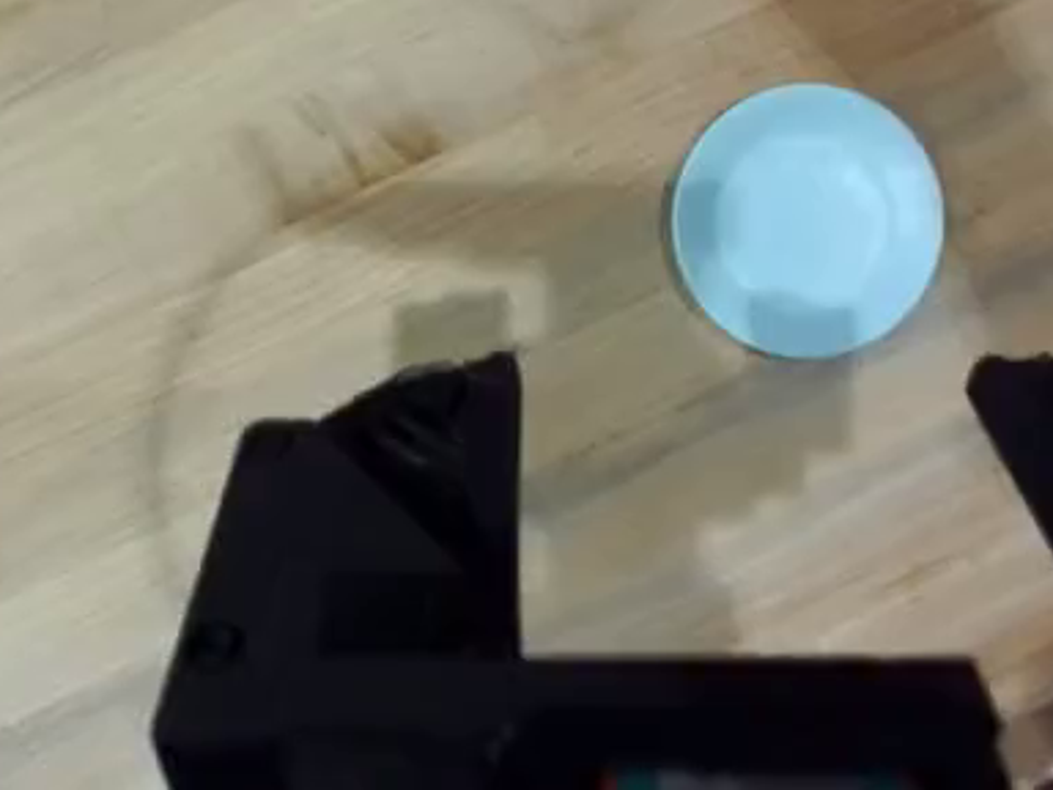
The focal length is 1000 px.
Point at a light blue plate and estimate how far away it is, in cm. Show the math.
Location: (804, 223)
Endpoints: (708, 124), (904, 320)
Span in pixels = √((904 − 708)² + (320 − 124)²) = 277 px
Real span ≈ 11.7 cm
Distance from the camera = focal length × real span ÷ span in pixels = 1000 × 11.7 ÷ 277 = 42.2 cm
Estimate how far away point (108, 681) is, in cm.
41.6
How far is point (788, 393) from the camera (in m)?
0.428
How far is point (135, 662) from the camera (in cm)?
41.6
